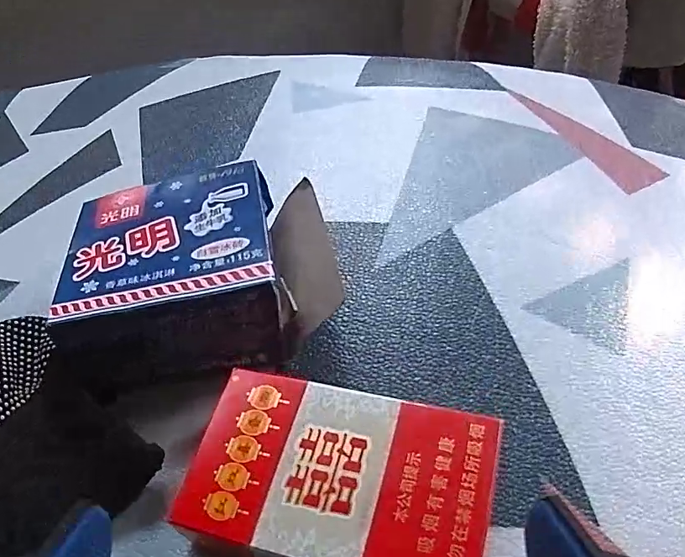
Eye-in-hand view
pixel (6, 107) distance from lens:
421 mm
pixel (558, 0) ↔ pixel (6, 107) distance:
748 mm
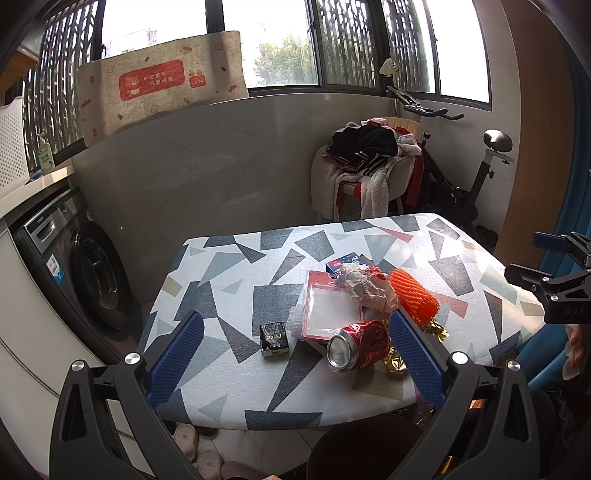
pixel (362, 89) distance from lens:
1512 mm
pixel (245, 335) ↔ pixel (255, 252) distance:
288 mm
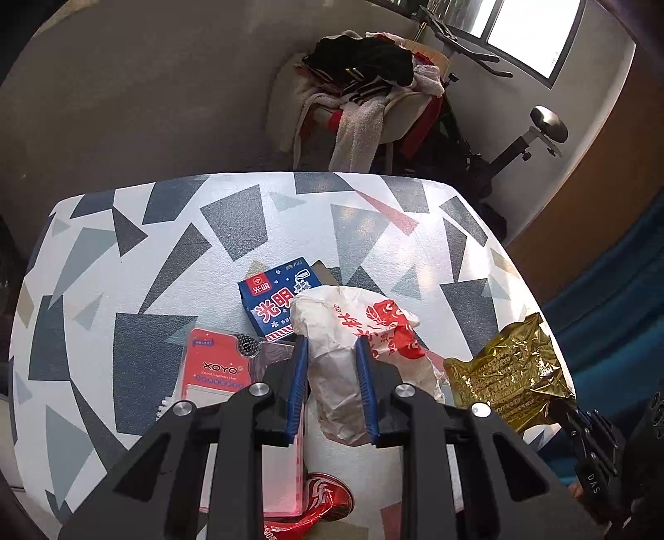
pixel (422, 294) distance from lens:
346 mm
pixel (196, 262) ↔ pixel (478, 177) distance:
1251 mm
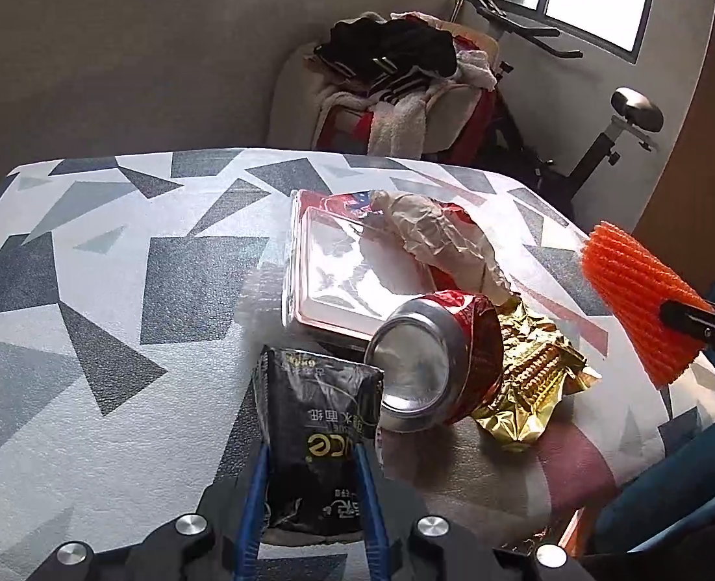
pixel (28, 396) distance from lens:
196 mm
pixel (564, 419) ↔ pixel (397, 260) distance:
188 mm
